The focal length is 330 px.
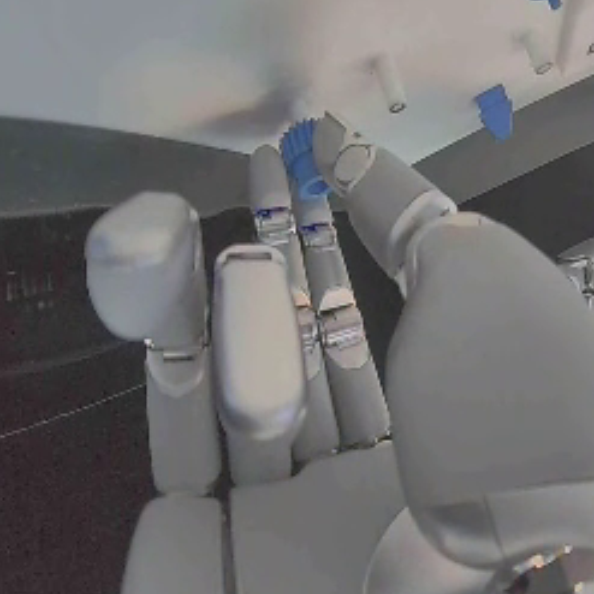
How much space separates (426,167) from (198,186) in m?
0.205

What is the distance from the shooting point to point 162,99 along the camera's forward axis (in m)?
0.104

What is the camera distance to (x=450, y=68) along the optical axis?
0.422 feet

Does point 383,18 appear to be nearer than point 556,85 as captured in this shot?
Yes

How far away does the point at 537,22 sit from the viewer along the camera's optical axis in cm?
9.5

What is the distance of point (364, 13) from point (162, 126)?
8.3 cm

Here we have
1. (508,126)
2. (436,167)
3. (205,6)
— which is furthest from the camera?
(436,167)

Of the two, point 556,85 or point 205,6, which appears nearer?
point 205,6

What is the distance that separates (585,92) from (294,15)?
0.272 metres

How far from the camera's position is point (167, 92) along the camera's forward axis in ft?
0.333

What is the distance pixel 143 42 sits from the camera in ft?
0.256

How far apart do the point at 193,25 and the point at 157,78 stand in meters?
0.022

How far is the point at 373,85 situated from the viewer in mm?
132

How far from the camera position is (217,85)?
4.18 inches

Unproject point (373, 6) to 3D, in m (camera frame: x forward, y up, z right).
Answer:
(0.086, 0.075, 0.020)

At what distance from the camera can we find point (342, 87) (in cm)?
12.8

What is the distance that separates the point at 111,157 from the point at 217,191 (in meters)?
0.077

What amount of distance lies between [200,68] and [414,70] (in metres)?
0.093

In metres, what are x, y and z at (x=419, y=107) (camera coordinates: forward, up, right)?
(0.162, 0.088, 0.067)

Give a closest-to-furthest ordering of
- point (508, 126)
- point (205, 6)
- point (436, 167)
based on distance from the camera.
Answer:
point (205, 6), point (508, 126), point (436, 167)

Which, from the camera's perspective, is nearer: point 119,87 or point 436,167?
point 119,87

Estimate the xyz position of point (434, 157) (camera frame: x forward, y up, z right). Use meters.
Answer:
(0.255, 0.099, 0.118)

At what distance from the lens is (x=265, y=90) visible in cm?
11.7
